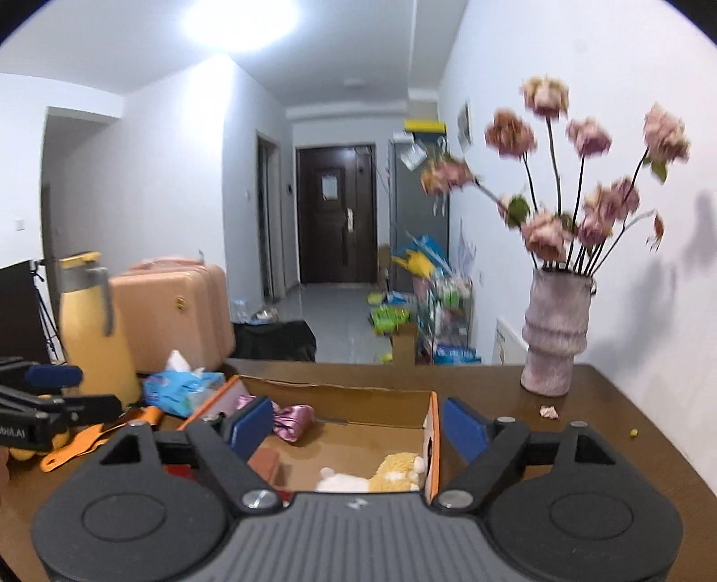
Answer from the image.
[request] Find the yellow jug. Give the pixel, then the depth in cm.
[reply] (94, 331), 45.9 centimeters
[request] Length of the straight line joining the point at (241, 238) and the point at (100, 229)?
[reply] approximately 169.5 centimeters
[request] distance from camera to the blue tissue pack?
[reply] approximately 51.8 centimeters
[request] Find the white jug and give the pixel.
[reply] no white jug visible
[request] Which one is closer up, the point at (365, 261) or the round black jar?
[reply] not visible
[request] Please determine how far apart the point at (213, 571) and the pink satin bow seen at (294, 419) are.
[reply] approximately 44.7 centimeters
